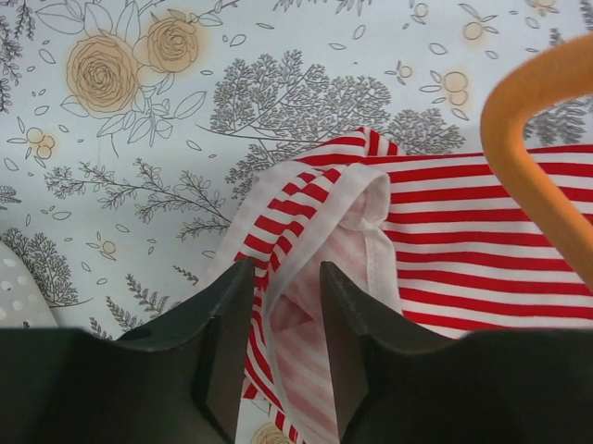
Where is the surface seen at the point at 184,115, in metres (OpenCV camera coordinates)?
(-0.054, -0.057, 0.188)

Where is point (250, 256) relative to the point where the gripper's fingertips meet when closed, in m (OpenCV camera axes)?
(-0.014, -0.005, -0.001)

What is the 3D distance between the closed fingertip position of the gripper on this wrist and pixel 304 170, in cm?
4.6

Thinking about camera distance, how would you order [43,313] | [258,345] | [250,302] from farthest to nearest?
[43,313] > [258,345] > [250,302]

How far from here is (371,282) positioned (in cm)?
14.9

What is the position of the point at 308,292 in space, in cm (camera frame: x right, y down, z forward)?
(0.8, 3.0, 16.0)

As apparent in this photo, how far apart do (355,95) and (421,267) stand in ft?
0.297

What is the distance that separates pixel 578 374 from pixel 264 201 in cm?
14.0

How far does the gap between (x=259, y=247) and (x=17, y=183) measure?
149 millimetres

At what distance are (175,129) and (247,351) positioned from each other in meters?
0.118

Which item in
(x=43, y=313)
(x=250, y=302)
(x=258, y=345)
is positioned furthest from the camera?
(x=43, y=313)

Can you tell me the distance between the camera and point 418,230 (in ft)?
0.501

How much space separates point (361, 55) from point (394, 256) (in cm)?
10.0

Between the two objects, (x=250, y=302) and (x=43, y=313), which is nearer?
(x=250, y=302)

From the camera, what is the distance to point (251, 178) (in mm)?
192

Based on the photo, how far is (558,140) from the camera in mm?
177

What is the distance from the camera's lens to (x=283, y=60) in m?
0.180

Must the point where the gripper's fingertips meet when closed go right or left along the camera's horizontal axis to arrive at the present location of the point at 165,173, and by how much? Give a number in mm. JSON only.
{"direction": "left", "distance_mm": 65}

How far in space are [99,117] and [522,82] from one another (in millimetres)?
190

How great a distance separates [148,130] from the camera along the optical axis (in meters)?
0.191

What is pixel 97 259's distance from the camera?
0.207m

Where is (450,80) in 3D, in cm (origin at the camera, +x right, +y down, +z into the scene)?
(7.9, -7.1, 17.6)

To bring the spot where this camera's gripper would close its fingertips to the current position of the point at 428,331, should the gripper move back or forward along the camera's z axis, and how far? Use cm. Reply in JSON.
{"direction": "back", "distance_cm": 7.2}

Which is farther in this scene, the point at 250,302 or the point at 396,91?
the point at 396,91

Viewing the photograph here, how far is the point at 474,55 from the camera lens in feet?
0.567

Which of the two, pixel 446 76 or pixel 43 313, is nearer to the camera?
pixel 446 76

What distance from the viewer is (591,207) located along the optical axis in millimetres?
137
